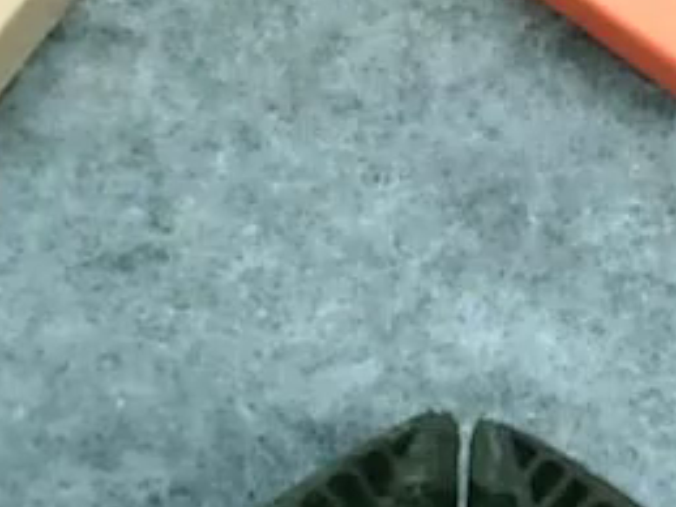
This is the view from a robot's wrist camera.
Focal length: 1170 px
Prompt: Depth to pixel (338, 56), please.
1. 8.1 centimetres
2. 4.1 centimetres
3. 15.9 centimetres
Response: 3. 15.9 centimetres

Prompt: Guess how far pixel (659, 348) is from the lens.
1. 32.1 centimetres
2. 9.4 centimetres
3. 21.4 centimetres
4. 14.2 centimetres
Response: 4. 14.2 centimetres

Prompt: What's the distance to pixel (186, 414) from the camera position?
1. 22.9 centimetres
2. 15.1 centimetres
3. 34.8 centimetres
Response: 2. 15.1 centimetres

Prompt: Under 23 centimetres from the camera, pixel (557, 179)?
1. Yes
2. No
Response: 1. Yes

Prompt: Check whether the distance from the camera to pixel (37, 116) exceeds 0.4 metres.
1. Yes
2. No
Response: 2. No

